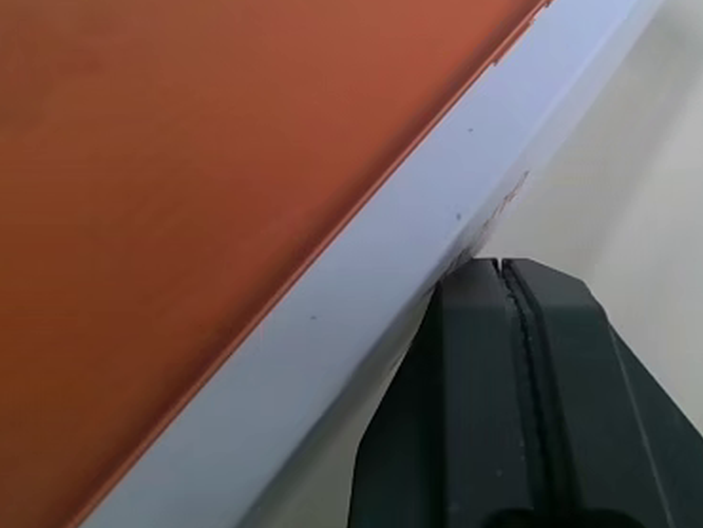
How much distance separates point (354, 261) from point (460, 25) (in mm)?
38

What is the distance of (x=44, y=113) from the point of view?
0.086m

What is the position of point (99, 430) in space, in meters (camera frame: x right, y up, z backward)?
(-0.022, -0.015, -0.071)

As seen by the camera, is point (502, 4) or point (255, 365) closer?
point (255, 365)

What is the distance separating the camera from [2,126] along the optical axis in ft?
0.277

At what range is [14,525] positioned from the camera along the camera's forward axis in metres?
0.067

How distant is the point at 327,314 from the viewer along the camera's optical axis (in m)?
0.076

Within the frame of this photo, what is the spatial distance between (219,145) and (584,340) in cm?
4.5

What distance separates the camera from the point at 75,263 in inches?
3.07

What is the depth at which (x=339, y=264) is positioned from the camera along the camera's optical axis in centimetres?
7.9

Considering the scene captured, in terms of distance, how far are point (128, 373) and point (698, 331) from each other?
10.9 cm

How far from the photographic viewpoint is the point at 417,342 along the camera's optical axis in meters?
0.077

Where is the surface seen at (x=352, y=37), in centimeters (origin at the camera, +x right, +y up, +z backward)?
(0.0, 2.9, -9.4)

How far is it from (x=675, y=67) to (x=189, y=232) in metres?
0.140

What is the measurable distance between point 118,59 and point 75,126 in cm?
1.0

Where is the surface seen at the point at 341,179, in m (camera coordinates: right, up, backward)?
(-0.001, 0.009, -0.084)

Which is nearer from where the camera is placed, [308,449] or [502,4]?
[308,449]

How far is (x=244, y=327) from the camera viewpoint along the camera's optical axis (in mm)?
75

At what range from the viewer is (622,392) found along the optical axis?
6.5cm
